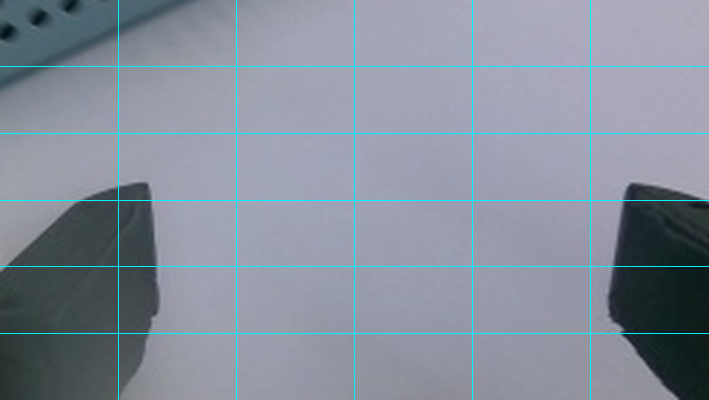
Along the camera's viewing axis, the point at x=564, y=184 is 21.8 cm out.
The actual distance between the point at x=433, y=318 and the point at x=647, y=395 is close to 5.9 cm.
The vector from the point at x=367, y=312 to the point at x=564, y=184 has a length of 8.5 cm.
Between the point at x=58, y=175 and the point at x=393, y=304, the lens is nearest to the point at x=393, y=304.
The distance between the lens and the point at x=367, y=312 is 18.7 cm.
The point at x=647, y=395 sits 16.7 cm from the camera.
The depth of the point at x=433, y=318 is 18.5 cm.
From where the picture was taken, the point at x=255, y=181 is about 22.6 cm away.
